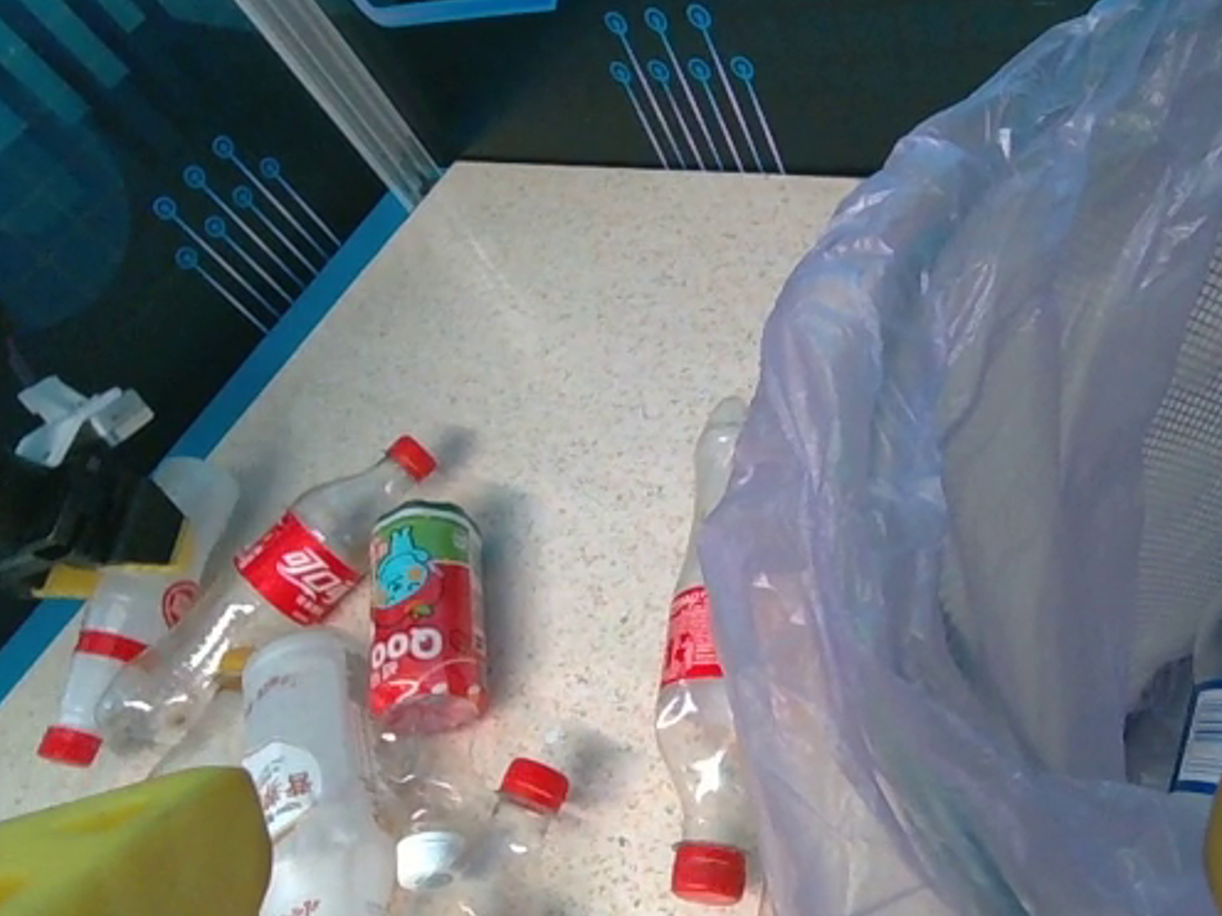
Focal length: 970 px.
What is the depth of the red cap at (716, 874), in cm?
39.1
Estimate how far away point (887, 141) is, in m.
0.63
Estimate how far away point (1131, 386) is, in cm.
24.2
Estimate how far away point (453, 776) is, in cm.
50.5
